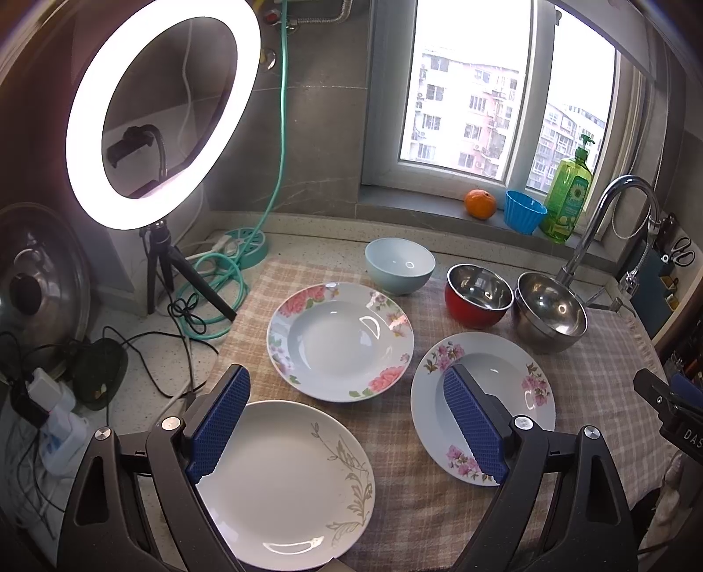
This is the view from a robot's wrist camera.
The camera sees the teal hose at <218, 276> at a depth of 476 mm.
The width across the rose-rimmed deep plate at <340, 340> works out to 174 mm.
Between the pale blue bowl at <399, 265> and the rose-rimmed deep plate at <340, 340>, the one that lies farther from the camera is the pale blue bowl.
